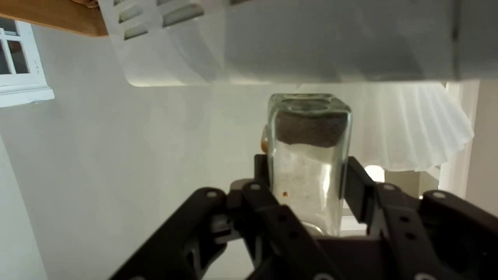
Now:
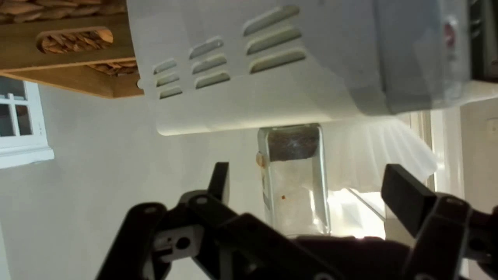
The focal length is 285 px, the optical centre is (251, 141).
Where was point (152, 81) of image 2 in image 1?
[114, 14]
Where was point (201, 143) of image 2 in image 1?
[204, 88]
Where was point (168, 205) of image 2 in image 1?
[171, 150]
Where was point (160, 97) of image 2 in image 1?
[125, 37]
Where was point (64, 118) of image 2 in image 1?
[60, 56]
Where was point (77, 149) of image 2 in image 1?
[76, 90]
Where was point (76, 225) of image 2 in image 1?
[82, 165]
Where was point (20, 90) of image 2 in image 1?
[10, 25]
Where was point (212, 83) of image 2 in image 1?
[184, 19]
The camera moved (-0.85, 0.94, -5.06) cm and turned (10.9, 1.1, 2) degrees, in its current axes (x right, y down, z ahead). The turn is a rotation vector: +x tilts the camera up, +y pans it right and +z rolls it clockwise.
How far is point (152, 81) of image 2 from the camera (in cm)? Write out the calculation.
Match in image 1: (114, 14)
Lens distortion: small
With the camera's turn undone = (114, 14) rotated by (-10.9, -1.1, -2) degrees = (113, 78)
Parallax in x = 113 - 152 = -39 px
Pixels from centre = 113 - 251 = -138 px
Depth = (focal length * move right - pixels from centre * move ahead) / parallax = (285 * (-0.85) - (-138) * (-5.06)) / (-39) = (-242.25 - 698.28) / (-39) = -940.53 / (-39) = 24.1 cm
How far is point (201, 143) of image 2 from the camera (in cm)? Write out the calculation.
Match in image 1: (204, 88)
Lens distortion: small
With the camera's turn undone = (204, 88) rotated by (-10.9, -1.1, -2) degrees = (198, 144)
Parallax in x = 198 - 201 = -3 px, too small to triangulate
Depth by eye ~ 181.1 cm
